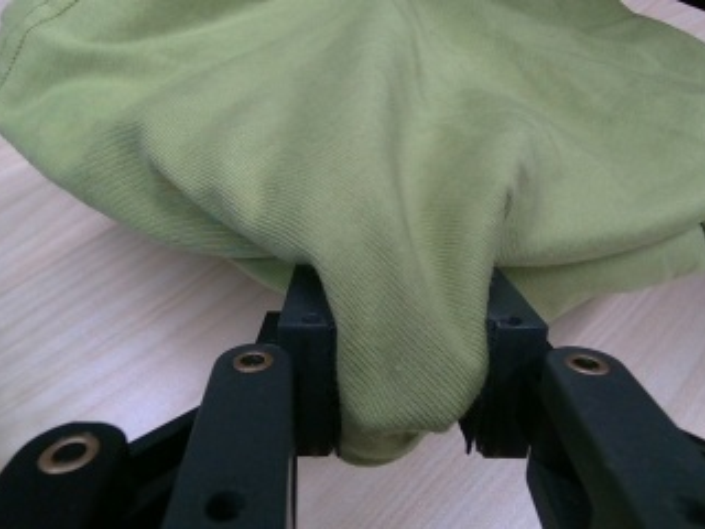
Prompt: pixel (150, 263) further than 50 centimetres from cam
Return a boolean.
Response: false

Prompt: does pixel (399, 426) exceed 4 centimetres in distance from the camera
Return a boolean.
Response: true

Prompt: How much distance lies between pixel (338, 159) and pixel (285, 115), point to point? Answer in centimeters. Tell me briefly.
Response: Roughly 3 centimetres in a straight line.

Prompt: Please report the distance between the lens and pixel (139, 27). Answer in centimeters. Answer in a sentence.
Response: The camera is 15 centimetres from pixel (139, 27).

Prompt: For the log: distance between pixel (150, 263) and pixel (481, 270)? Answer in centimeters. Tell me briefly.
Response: Just about 17 centimetres.

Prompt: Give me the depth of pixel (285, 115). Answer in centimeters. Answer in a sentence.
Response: I'd say 11 centimetres.

